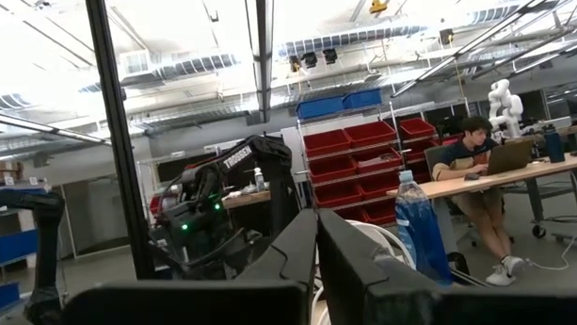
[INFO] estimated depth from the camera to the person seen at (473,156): 105.9 inches
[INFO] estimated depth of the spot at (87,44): 128.0 inches
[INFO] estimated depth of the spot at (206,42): 147.3 inches
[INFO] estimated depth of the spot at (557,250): 98.1 inches
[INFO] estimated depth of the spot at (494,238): 92.6 inches
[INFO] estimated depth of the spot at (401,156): 139.8 inches
